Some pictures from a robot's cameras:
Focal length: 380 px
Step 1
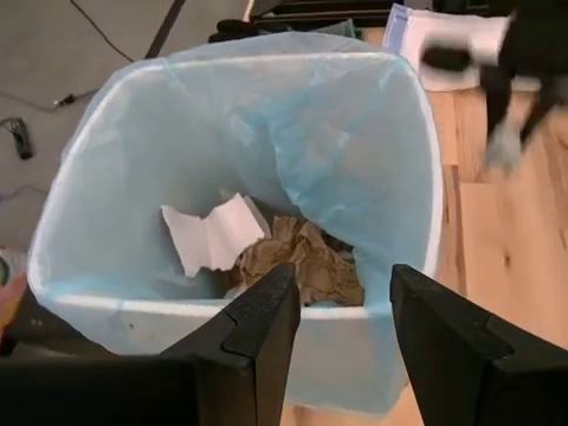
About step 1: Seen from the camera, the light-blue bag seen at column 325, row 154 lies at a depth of 303mm.
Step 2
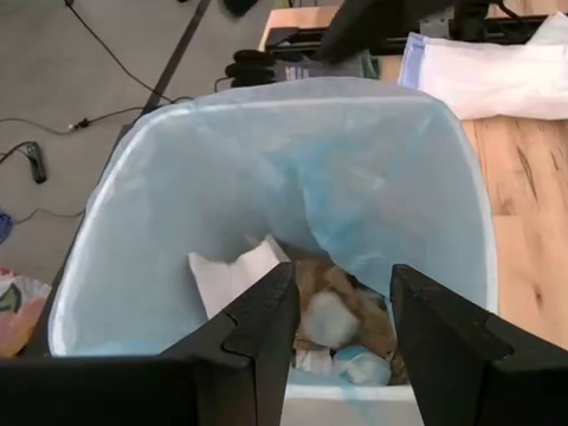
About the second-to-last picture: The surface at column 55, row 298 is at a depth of 205mm.
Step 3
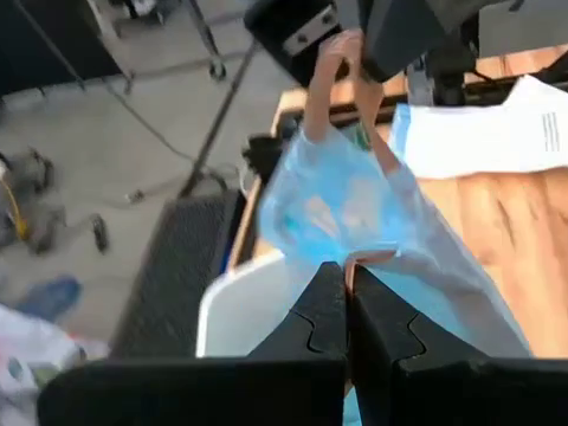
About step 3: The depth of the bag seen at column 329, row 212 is 134mm.
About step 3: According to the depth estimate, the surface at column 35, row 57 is 3174mm from the camera.
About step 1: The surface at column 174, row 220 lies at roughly 344mm from the camera.
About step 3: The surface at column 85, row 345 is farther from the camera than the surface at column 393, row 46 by 1069mm.
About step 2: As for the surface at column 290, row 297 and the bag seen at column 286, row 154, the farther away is the bag seen at column 286, row 154.
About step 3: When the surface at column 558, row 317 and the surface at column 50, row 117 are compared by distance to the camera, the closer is the surface at column 558, row 317.
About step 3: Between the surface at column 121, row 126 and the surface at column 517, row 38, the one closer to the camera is the surface at column 517, row 38.
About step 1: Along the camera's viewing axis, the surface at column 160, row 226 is 334mm out.
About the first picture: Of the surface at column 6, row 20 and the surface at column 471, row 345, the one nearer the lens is the surface at column 471, row 345.
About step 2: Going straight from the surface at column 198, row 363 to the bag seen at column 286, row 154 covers 249mm.
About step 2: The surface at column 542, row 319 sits 412mm from the camera.
